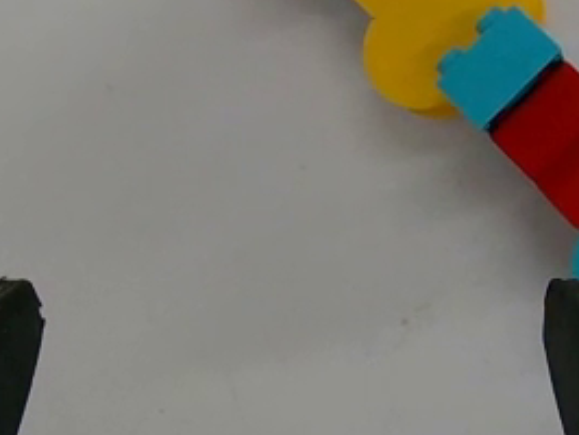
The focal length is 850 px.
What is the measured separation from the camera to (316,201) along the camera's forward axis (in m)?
0.326

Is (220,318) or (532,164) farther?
(220,318)

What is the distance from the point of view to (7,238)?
1.273ft

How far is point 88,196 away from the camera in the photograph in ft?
1.216

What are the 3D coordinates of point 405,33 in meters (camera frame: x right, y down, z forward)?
(0.038, -0.059, 0.273)

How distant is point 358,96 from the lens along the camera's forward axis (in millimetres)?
321

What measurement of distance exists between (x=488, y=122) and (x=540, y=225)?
0.068 meters

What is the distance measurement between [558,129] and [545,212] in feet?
0.180

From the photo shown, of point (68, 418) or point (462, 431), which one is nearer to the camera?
point (462, 431)

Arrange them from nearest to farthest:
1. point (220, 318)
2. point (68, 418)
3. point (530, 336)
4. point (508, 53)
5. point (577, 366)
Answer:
point (577, 366), point (508, 53), point (530, 336), point (220, 318), point (68, 418)

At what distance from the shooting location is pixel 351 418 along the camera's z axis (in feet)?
1.031

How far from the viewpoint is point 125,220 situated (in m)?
0.362

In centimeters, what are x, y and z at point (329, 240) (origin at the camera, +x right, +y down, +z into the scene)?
(1.5, 0.9, 32.2)

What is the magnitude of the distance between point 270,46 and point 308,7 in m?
0.021

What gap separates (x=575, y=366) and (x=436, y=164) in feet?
0.594

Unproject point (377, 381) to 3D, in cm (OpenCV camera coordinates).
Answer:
(3.2, 6.0, 31.1)

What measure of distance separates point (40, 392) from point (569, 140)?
251 millimetres

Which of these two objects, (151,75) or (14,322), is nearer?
(14,322)

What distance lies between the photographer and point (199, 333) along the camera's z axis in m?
0.343

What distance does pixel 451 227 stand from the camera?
0.994 feet

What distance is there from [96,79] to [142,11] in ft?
0.117

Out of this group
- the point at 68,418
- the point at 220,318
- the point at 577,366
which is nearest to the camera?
the point at 577,366

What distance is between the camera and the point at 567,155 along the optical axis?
238mm
